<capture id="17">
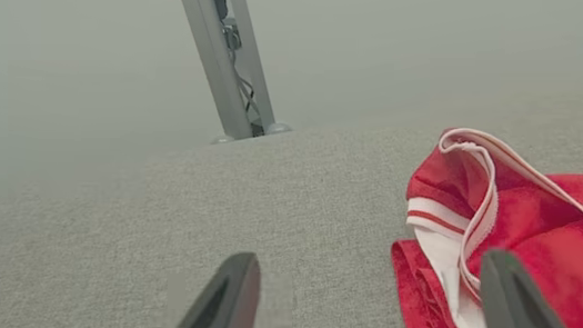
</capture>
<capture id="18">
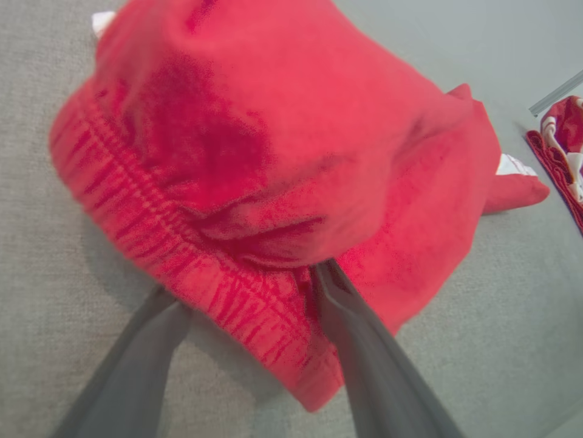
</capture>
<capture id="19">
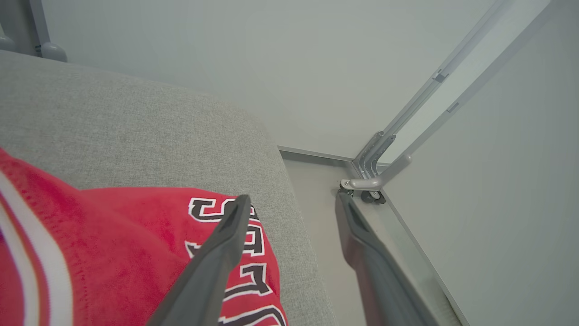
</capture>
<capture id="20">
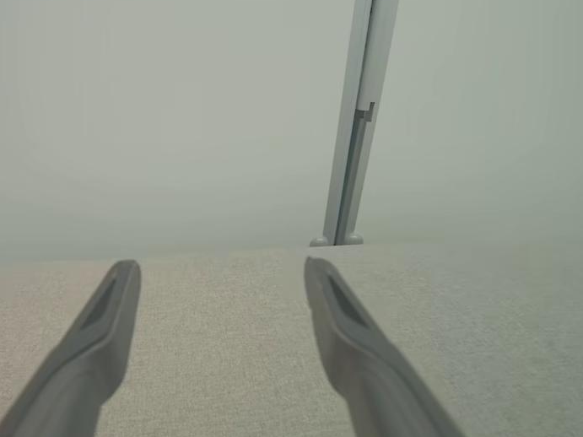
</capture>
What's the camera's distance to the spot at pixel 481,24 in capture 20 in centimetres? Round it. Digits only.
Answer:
78
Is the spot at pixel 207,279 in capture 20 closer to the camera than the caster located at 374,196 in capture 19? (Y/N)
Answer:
Y.
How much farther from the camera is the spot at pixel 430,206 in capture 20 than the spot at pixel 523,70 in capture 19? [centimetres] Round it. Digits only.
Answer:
40
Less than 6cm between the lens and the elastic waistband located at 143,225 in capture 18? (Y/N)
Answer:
N.
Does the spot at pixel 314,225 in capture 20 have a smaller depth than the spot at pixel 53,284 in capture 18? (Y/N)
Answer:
N.
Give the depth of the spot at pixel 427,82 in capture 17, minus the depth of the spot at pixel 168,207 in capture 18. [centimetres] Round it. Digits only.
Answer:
66
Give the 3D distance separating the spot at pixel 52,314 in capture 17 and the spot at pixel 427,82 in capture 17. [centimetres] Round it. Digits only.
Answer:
57
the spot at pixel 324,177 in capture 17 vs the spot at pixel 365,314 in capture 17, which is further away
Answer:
spot at pixel 324,177 in capture 17
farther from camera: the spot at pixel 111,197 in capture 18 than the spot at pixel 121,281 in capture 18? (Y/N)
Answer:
N.
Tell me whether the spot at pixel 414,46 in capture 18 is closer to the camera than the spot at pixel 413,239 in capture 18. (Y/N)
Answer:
N.
